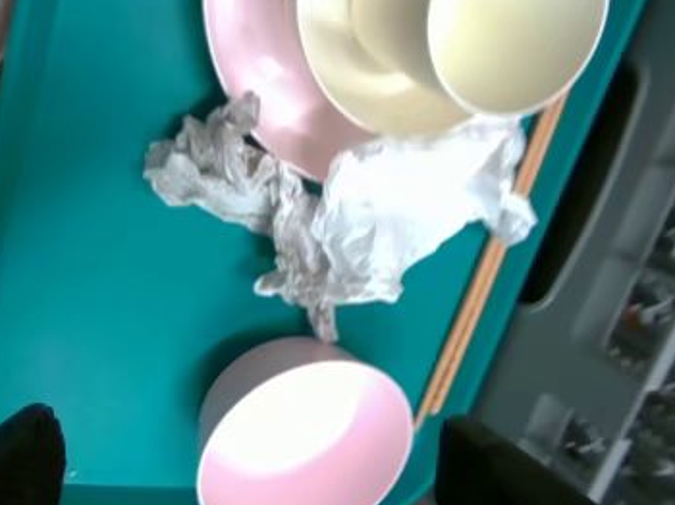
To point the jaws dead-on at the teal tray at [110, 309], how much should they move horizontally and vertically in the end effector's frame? 7.0 cm left, 10.8 cm down
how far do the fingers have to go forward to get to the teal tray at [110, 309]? 19.0 cm
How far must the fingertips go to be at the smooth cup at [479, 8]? 18.8 cm
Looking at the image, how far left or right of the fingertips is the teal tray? 7.0 cm left
